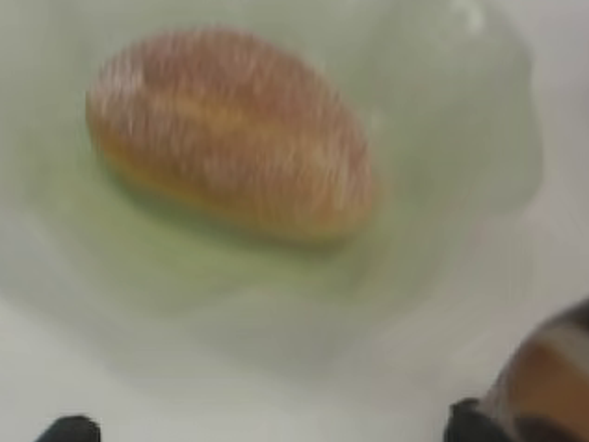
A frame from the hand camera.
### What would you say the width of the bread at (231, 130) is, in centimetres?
Around 6.4 cm.

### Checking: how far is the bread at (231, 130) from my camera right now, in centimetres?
Around 29.5 cm.

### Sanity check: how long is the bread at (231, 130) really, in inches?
Around 4.1 in.

